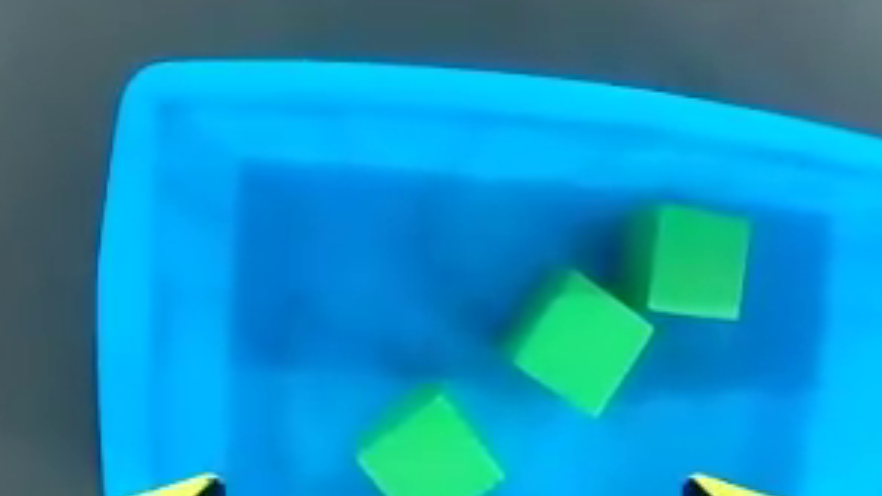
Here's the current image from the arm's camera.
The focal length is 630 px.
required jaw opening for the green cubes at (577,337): 3 cm.
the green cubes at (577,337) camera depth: 16 cm.
